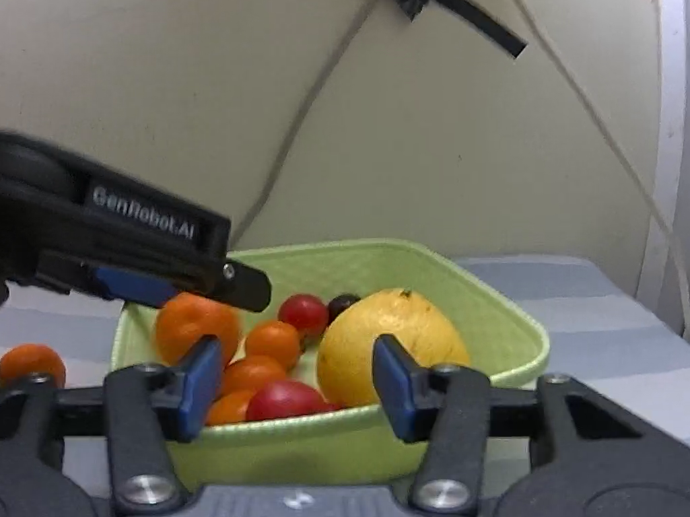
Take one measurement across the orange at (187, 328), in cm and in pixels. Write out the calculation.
Physical size ≈ 4.3 cm
Opposite edges: (153, 328), (239, 328)
Size in pixels = 239 − 153 = 86 px
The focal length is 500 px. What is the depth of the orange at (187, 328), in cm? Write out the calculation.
Distance from the camera = focal length × physical size ÷ size in pixels = 500 × 4.3 ÷ 86 = 25.0 cm
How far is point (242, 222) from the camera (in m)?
0.462
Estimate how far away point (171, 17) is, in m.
0.413
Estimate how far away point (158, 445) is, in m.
0.069
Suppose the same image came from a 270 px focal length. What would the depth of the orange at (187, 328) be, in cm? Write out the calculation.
Distance from the camera = focal length × physical size ÷ size in pixels = 270 × 4.3 ÷ 86 = 13.5 cm
